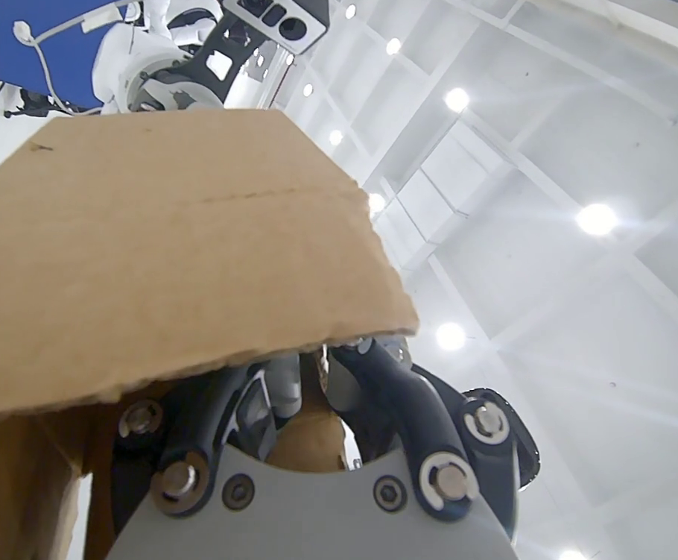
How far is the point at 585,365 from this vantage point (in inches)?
188.18

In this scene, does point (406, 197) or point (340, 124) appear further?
point (340, 124)

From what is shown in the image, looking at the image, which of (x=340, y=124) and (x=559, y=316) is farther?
(x=340, y=124)

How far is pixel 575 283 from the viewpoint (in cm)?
494.0

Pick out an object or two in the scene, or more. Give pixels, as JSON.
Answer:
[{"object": "carton", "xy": [132, 260]}]

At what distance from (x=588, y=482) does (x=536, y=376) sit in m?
1.336

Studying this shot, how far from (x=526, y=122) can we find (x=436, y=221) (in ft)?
6.981

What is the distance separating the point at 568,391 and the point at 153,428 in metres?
5.834

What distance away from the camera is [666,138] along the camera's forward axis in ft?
14.083

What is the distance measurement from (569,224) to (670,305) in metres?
1.534

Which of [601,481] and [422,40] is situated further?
[422,40]

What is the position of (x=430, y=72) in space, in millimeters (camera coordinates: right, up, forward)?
(1816, 4068, 6741)

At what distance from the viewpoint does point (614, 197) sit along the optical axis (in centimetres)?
475.1

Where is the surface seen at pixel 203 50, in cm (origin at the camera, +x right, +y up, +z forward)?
(-9.9, 16.8, 23.8)

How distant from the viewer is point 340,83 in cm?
845.3

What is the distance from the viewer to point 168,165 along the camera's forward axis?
0.270 feet

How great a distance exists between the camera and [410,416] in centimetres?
7.9

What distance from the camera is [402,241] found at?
7135 mm
